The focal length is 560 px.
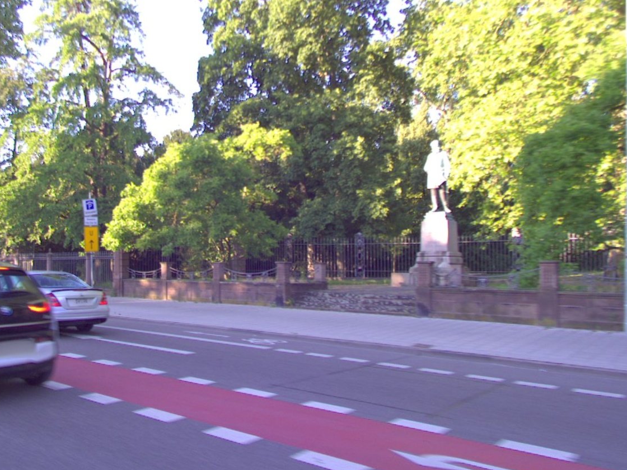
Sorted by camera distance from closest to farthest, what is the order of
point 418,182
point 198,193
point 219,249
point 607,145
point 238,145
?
1. point 607,145
2. point 198,193
3. point 238,145
4. point 219,249
5. point 418,182

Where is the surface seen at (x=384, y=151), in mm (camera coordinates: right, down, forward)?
(4015, -4715, 34092)

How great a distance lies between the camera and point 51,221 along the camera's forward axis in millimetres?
26136

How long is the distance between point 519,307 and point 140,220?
46.3ft

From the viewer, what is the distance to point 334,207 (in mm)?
33592

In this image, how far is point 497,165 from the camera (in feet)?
90.1

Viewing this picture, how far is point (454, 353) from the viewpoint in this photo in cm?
1034

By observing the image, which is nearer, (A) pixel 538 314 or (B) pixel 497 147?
(A) pixel 538 314

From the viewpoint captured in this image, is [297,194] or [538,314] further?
[297,194]

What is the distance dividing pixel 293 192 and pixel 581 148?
28599 mm

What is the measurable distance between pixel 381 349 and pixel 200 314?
23.7 feet

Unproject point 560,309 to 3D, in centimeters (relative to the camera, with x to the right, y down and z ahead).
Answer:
(552, 167, 1389)

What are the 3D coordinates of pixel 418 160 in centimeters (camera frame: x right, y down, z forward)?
(1141, -805, 6588)

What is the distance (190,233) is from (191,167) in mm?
2370

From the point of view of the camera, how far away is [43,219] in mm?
25905

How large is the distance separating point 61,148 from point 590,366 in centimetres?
2513

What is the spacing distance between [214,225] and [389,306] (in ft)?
31.3

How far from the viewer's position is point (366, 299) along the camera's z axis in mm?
17895

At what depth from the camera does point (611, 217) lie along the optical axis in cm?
1651

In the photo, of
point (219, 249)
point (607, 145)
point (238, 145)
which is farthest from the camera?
point (219, 249)

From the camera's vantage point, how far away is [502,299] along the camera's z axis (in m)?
14.6

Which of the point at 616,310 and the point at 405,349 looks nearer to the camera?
the point at 405,349

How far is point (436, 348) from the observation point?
10.7m
